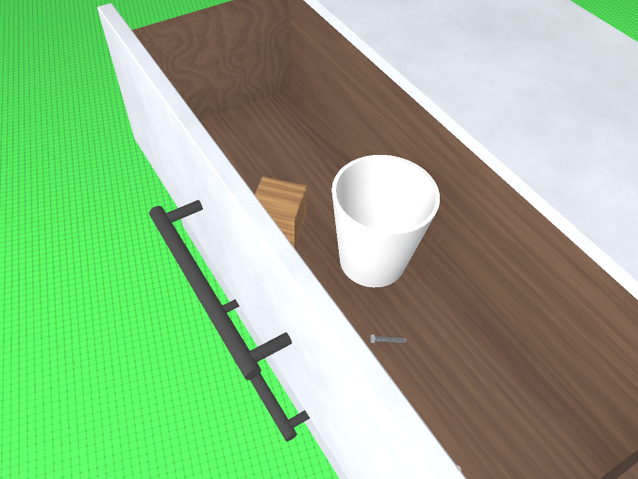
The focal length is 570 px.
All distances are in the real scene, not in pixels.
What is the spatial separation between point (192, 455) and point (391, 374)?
1.196ft

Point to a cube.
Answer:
(284,205)

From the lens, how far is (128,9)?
1250 millimetres

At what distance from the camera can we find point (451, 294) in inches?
17.87

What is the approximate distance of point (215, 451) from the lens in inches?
26.46

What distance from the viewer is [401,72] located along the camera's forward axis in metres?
0.39

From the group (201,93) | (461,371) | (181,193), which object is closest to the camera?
(461,371)

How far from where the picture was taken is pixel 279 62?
0.57 metres

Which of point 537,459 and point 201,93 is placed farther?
point 201,93

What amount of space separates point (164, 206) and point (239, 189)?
0.61m

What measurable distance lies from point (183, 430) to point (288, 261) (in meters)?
0.47

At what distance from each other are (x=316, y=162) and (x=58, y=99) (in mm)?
733

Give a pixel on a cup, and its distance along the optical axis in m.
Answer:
(381, 207), 0.462 m

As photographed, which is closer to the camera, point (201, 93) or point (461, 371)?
point (461, 371)

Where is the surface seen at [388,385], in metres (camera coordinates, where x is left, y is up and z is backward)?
(-0.032, -0.067, -0.260)

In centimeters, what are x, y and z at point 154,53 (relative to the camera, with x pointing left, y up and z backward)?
(14.1, 15.9, -48.9)

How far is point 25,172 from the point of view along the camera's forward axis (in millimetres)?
939

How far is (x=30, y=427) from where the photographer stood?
0.68 metres

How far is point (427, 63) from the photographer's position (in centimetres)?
39.5
